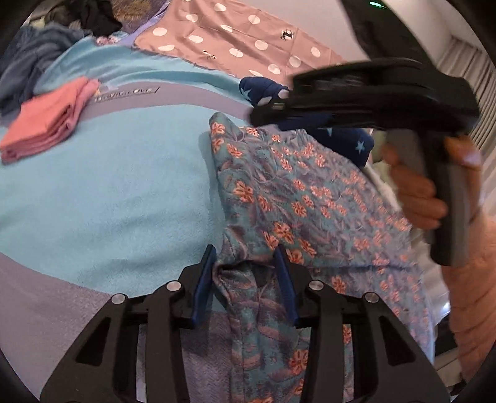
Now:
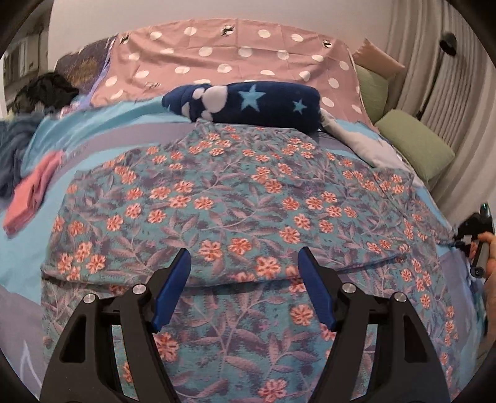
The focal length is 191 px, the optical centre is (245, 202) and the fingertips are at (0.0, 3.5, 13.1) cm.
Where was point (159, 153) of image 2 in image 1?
[283, 144]
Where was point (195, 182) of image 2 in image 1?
[331, 191]
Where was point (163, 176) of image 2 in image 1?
[311, 177]
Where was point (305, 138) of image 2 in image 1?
[358, 172]
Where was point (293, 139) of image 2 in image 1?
[352, 170]
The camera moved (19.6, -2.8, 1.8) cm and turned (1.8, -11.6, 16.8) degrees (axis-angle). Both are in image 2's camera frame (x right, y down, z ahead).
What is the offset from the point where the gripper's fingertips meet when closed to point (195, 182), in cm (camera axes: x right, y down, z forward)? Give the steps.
Match in image 1: (331, 191)
Lens distortion: small
With the camera's turn undone = (331, 191) rotated by (-1.8, 11.6, -16.8) degrees = (375, 163)
Parallax in x = 375 - 195 = 180 px
Pixels from centre = 375 - 245 = 130 px
Depth = (focal length * move right - pixels from centre * move ahead) / parallax = (191 * 19.6 - 130 * 1.8) / 180 = (3743.6 - 234) / 180 = 3509.6 / 180 = 19.5 cm
Right of the camera ≈ -5.3 cm
Down from the camera ≈ -2.1 cm
Offset = (right, down, depth) - fingertips = (-5.3, -2.1, 19.5) - (0.0, 3.5, 13.1) = (-5.3, -5.6, 6.4) cm
Between the fingers? no
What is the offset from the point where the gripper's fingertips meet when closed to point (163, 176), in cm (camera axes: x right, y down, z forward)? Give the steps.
Match in image 1: (311, 177)
Lens distortion: small
With the camera's turn undone = (311, 177) rotated by (-1.8, 11.6, -16.8) degrees = (347, 155)
Parallax in x = 347 - 163 = 184 px
Pixels from centre = 347 - 245 = 102 px
Depth = (focal length * move right - pixels from centre * move ahead) / parallax = (191 * 19.6 - 102 * 1.8) / 184 = (3743.6 - 183.6) / 184 = 3560 / 184 = 19.3 cm
Right of the camera ≈ -8.9 cm
Down from the camera ≈ -2.7 cm
Offset = (right, down, depth) - fingertips = (-8.9, -2.7, 19.3) - (0.0, 3.5, 13.1) = (-8.9, -6.2, 6.2) cm
Between the fingers? no
